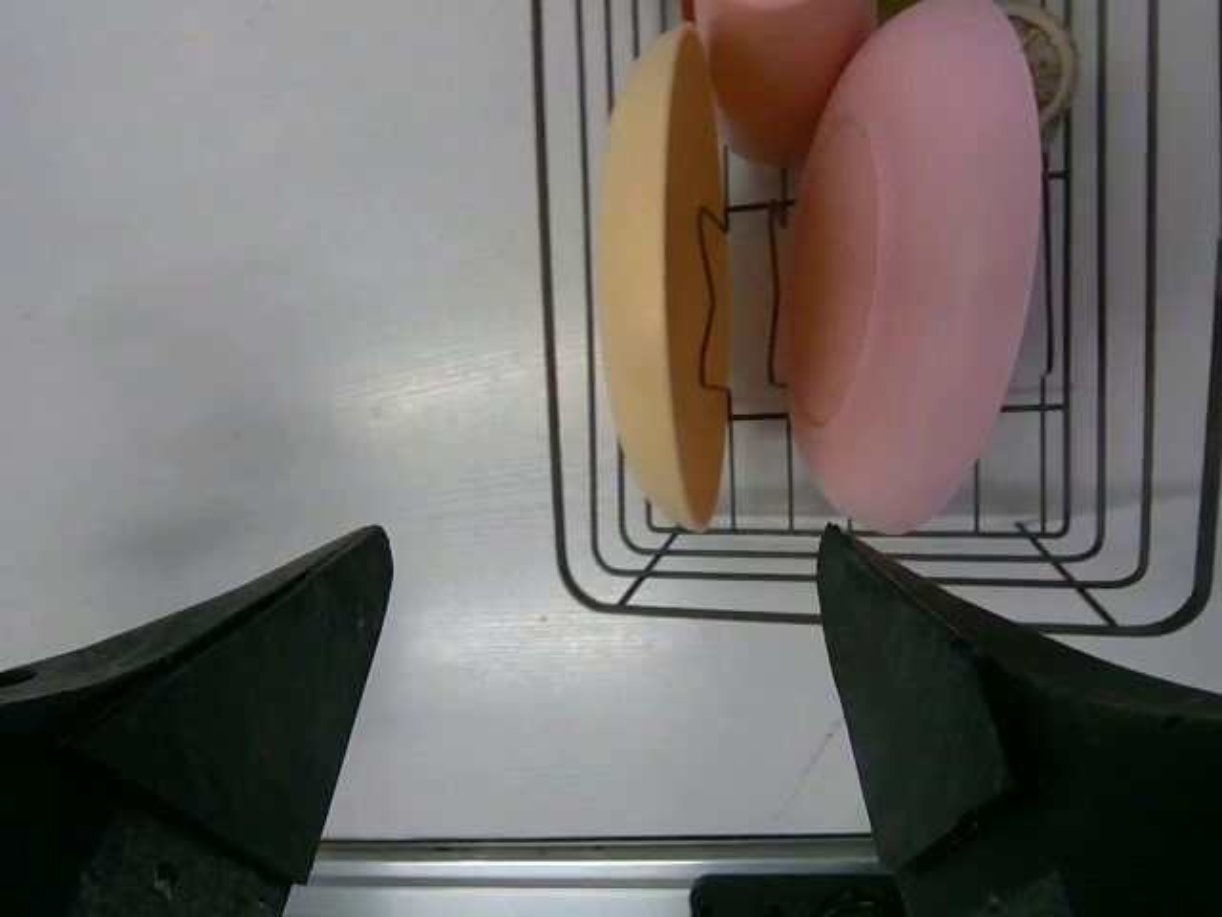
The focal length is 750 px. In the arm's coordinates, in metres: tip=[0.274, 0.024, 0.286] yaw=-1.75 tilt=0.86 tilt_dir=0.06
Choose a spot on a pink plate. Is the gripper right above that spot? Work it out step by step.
Pink plate: at (919, 199)
Where the gripper would land: (756, 463)
Error right in the image ~ 0.068 m
Error up in the image ~ 0.092 m
Image right, in the arm's axes = (cos(yaw), sin(yaw)) = (cos(-1.75), sin(-1.75)) = (-0.178, -0.984)
Image up, in the arm's axes = (-sin(yaw), cos(yaw)) = (0.984, -0.178)
Move = error right * image right + error up * image up = 0.068 * (-0.178, -0.984) + 0.092 * (0.984, -0.178) = (0.078, -0.083) m
Target = tip + move = (0.274, 0.024) + (0.078, -0.083) = (0.352, -0.059) m
Distance to move = sqrt(0.078**2 + (-0.083)**2) = 0.114 m
Lined up (within 0.02 m)? 0.114 >= 0.02, so no
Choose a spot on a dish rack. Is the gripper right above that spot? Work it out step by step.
Dish rack: at (1079, 530)
Where the gripper would land: (756, 463)
Error right in the image ~ 0.164 m
Error up in the image ~ -0.031 m
Image right, in the arm's axes = (cos(yaw), sin(yaw)) = (cos(-1.75), sin(-1.75)) = (-0.178, -0.984)
Image up, in the arm's axes = (-sin(yaw), cos(yaw)) = (0.984, -0.178)
Move = error right * image right + error up * image up = 0.164 * (-0.178, -0.984) + (-0.031) * (0.984, -0.178) = (-0.060, -0.156) m
Target = tip + move = (0.274, 0.024) + (-0.060, -0.156) = (0.214, -0.132) m
Distance to move = sqrt((-0.060)**2 + (-0.156)**2) = 0.167 m
Lined up (within 0.02 m)? 0.167 >= 0.02, so no
